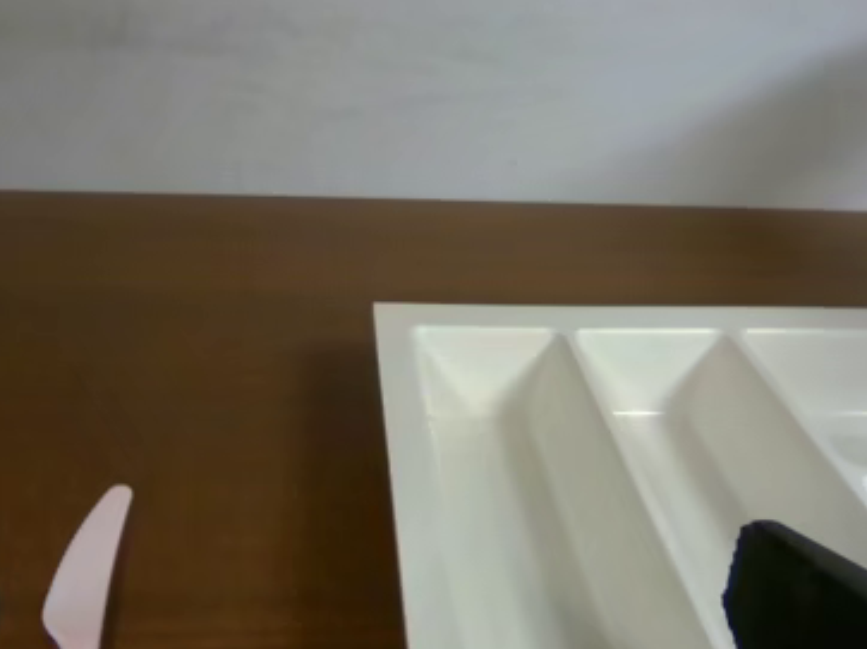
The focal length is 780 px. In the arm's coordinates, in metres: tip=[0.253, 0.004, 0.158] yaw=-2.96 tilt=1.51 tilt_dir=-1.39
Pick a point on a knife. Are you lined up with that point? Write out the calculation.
Knife: pixel (80, 590)
Where the gripper would land if lowered straight down: below the picture
Offset right in the picture ~ -0.098 m
Offset up in the picture ~ 0.126 m
Picture right, in the arm's axes = (cos(yaw), sin(yaw)) = (cos(-2.96), sin(-2.96)) = (-0.984, -0.181)
Picture up, in the arm's axes = (-sin(yaw), cos(yaw)) = (0.181, -0.984)
Move = offset right * picture right + offset up * picture up = -0.098 * (-0.984, -0.181) + 0.126 * (0.181, -0.984) = (0.119, -0.106) m
New position = tip + move = (0.253, 0.004) + (0.119, -0.106) = (0.372, -0.102) m
Length of the move = sqrt(0.119**2 + (-0.106)**2) = 0.159 m
Lined up (within 0.02 m)? 0.159 >= 0.02, so no
